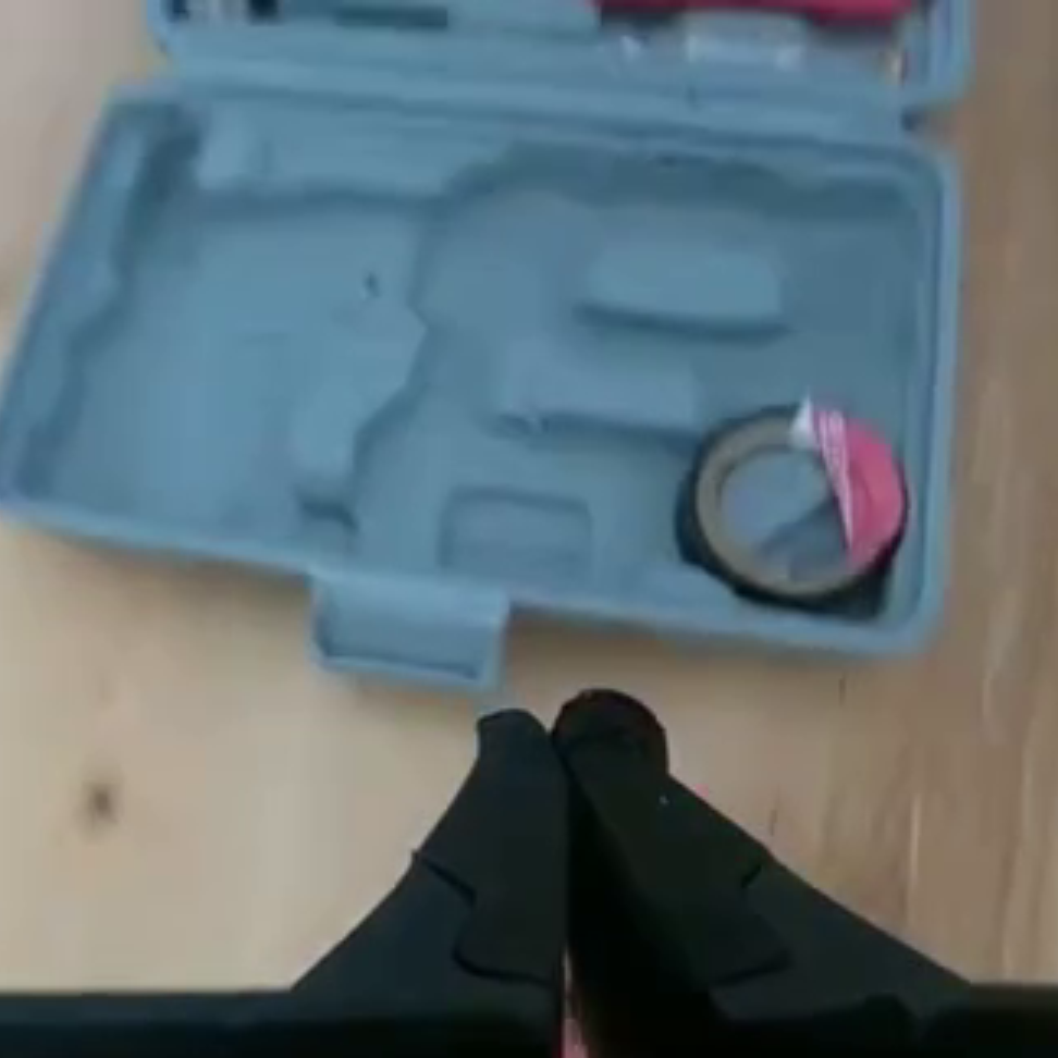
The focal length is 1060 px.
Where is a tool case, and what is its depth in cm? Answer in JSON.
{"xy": [481, 240], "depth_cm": 25.7}
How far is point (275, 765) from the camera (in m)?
0.233
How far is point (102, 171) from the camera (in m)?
0.259
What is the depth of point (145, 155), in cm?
26.0
